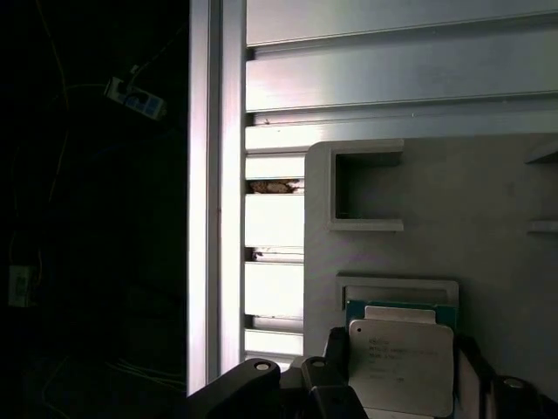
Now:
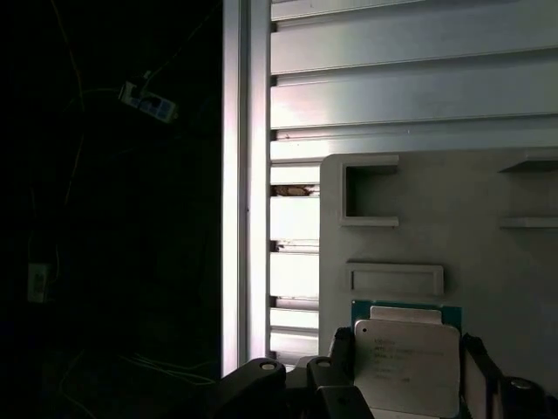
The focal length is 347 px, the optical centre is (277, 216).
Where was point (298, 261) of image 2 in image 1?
[279, 272]
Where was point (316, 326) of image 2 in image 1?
[298, 352]
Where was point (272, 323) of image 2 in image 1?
[247, 347]
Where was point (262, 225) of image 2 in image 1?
[236, 229]
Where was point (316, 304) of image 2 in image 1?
[299, 324]
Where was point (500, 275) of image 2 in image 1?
[529, 292]
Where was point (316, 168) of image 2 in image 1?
[301, 158]
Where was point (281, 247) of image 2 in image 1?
[259, 255]
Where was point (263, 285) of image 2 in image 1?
[237, 300]
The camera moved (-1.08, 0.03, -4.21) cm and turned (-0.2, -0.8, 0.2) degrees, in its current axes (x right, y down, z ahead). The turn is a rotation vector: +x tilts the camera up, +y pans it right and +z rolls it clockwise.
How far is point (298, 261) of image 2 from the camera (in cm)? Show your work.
Same point in image 1: (279, 272)
Lens distortion: small
With the camera's turn undone = (279, 272) rotated by (0.2, 0.8, -0.2) degrees = (284, 271)
Shift in x = 284 - 298 = -14 px
Pixels from centre = 284 - 277 = 7 px
Depth = (focal length * move right - pixels from centre * move ahead) / shift = (347 * (-1.08) - 7 * (-4.21)) / (-14) = (-374.76 - (-29.47)) / (-14) = -345.29 / (-14) = 24.7 cm
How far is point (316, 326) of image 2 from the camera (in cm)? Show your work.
Same point in image 1: (298, 352)
Lens distortion: small
With the camera's turn undone = (298, 352) rotated by (0.2, 0.8, -0.2) degrees = (303, 351)
Shift in y = 351 - 326 = 25 px
Pixels from centre = 351 - 216 = 135 px
Depth = (focal length * move down - pixels from centre * move ahead) / shift = (347 * 0.03 - 135 * (-4.21)) / 25 = (10.41 - (-568.35)) / 25 = 578.76 / 25 = 23.2 cm
